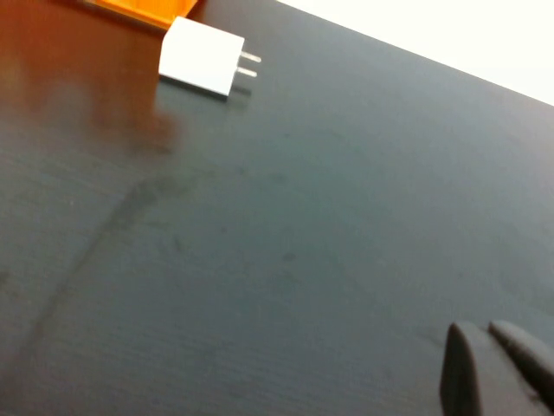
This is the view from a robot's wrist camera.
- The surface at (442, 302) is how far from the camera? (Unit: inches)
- Close to 11.7 in.
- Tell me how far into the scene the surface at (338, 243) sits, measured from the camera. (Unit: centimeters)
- I'd say 30.7 cm.
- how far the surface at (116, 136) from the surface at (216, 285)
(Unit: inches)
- About 4.8 in.
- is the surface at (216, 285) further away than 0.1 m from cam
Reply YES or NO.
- YES
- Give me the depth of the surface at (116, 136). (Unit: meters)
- Roughly 0.318 m.
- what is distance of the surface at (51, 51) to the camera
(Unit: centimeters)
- Around 36.3 cm.
